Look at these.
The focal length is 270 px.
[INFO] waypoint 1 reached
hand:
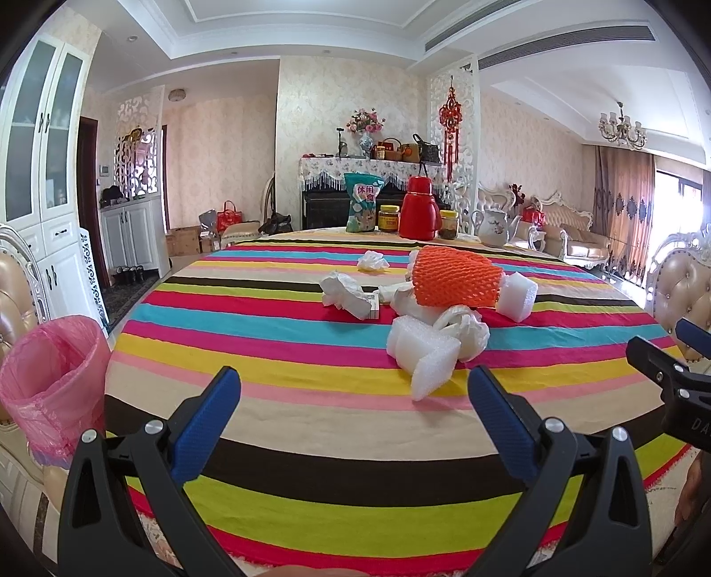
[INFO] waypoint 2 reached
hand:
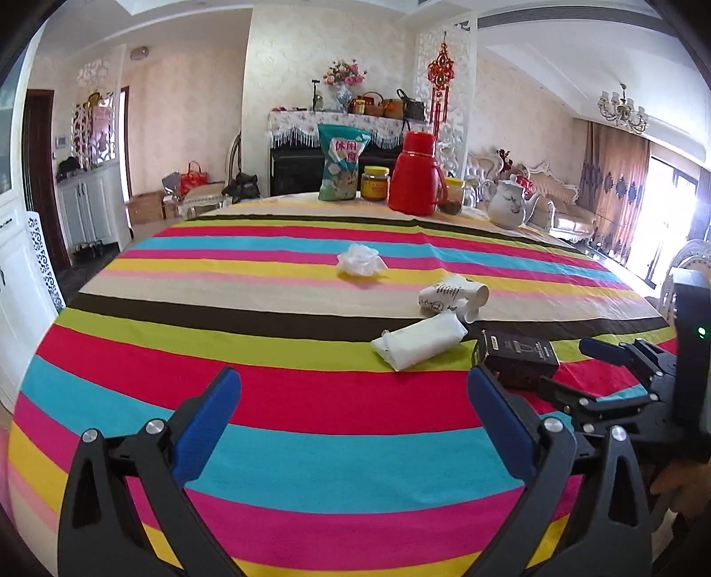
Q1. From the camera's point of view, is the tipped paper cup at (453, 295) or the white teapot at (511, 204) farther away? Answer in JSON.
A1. {"result": "white teapot"}

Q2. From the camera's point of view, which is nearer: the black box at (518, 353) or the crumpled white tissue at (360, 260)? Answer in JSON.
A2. {"result": "black box"}

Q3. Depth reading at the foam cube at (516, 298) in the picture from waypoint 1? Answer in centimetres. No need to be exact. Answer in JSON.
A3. {"result_cm": 40}

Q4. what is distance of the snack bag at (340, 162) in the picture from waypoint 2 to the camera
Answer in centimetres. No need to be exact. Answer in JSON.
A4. {"result_cm": 71}

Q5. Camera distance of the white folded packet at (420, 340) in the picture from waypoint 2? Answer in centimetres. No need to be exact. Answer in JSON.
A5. {"result_cm": 25}

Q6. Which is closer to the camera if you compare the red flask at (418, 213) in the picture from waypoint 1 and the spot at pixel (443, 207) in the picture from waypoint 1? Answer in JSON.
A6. {"result": "red flask at (418, 213) in the picture from waypoint 1"}

